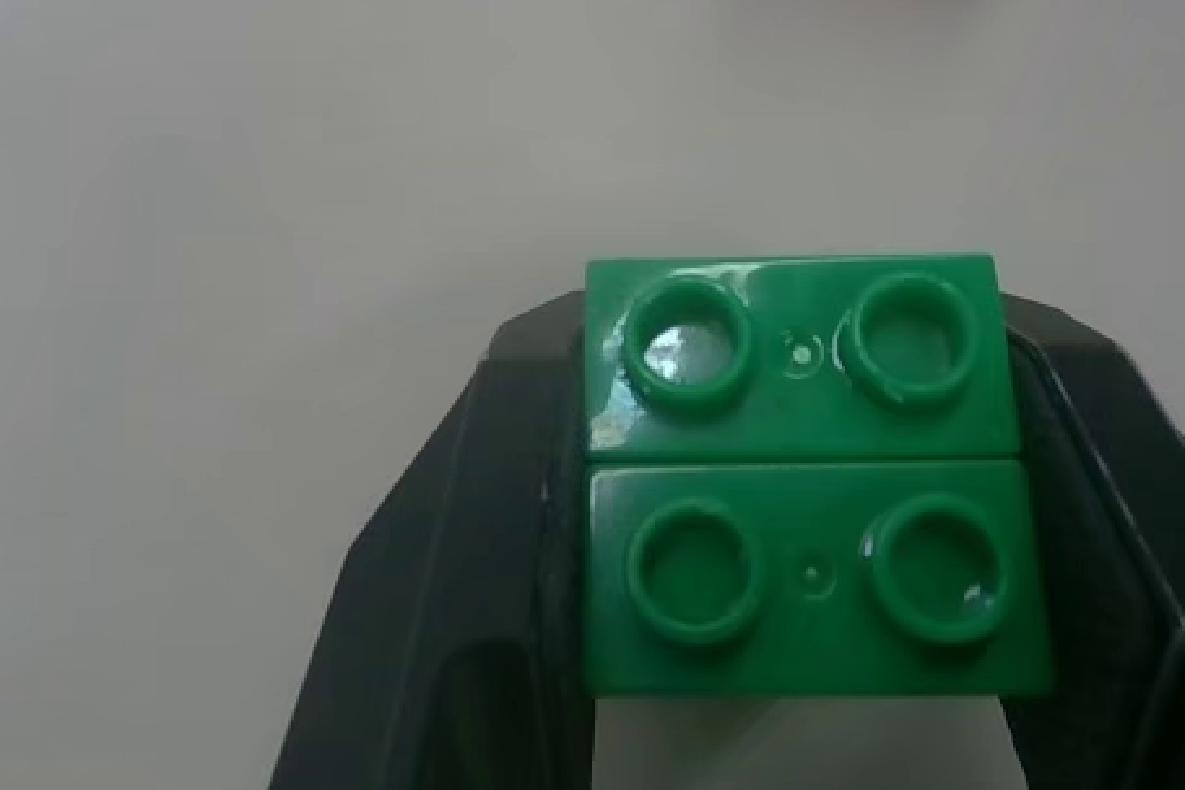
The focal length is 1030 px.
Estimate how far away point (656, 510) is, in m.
0.072
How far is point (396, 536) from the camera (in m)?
0.064
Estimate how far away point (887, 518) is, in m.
0.071
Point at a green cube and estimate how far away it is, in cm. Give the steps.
Pixel: (801, 578)
Endpoints: (816, 465), (818, 691)
Span in the image = √((818 - 816)² + (691 - 465)²) = 226 px
Actual span ≈ 1.5 cm
Distance = focal length × actual span / span in the image = 1030 × 1.5 / 226 = 6.8 cm
